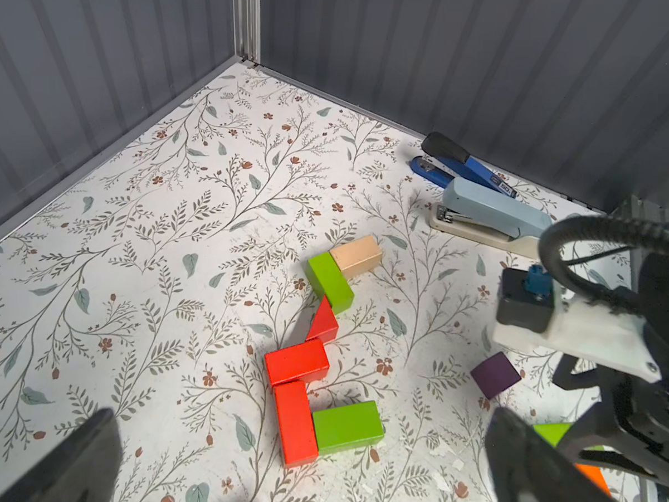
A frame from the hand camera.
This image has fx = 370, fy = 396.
The scene depth at the green brick @ (321, 268) is 43 centimeters.
The estimated distance from the green block @ (347, 426) to the green brick @ (321, 268) is 15 centimeters.
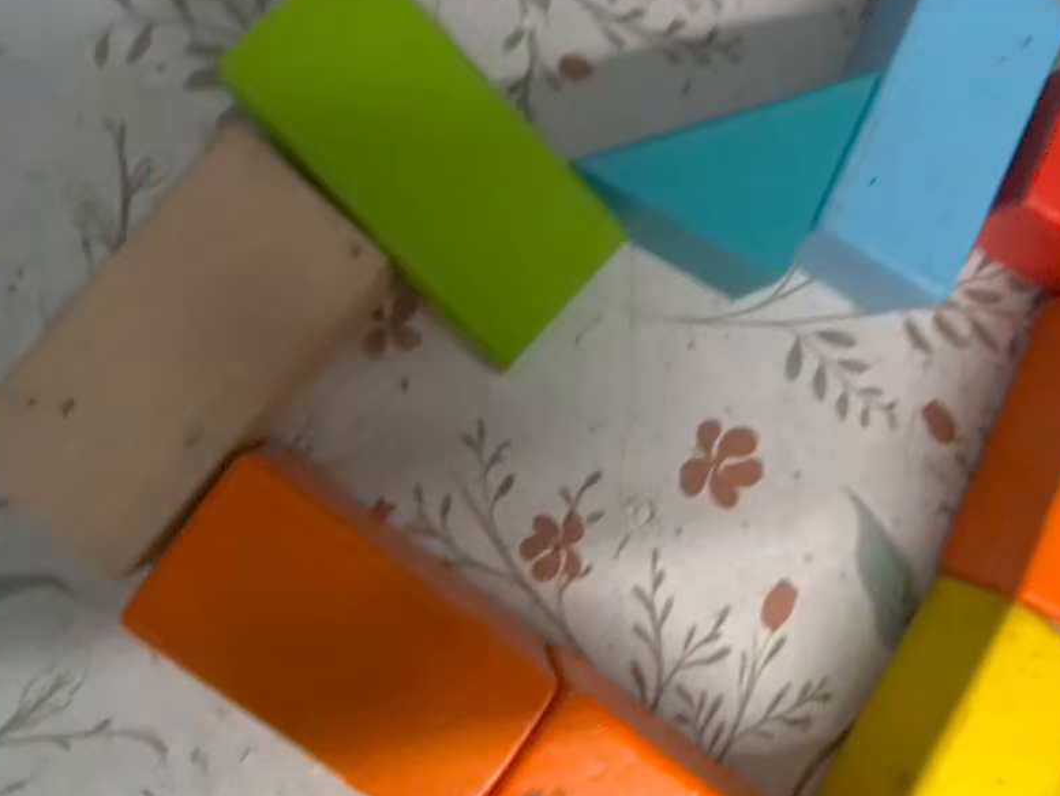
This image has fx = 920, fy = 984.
The scene depth at the green brick @ (349, 73) is 14 centimeters.
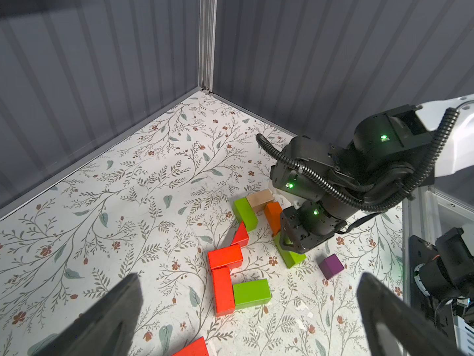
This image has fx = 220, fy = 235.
The scene depth at the green block @ (251, 293) is 36 centimeters.
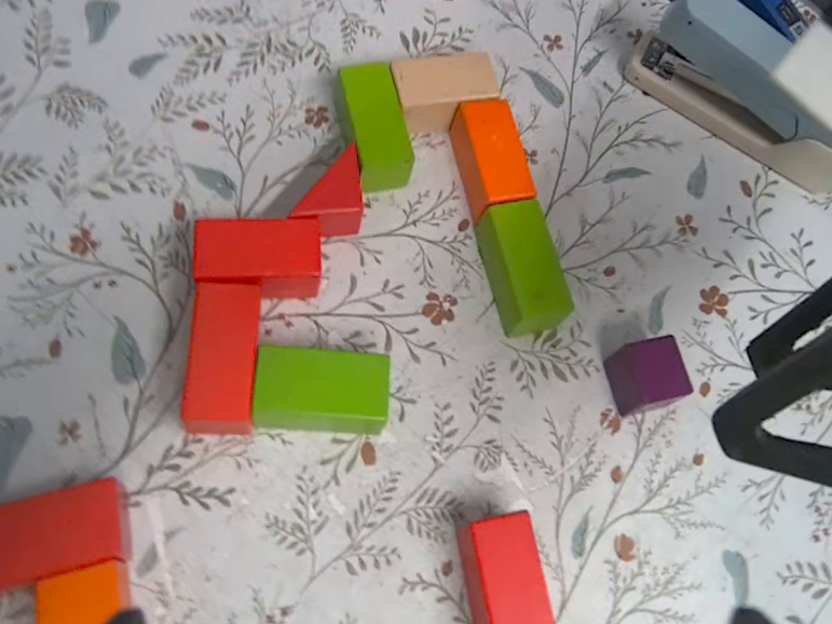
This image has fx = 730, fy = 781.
The scene depth at the red block @ (501, 555) is 31 centimeters.
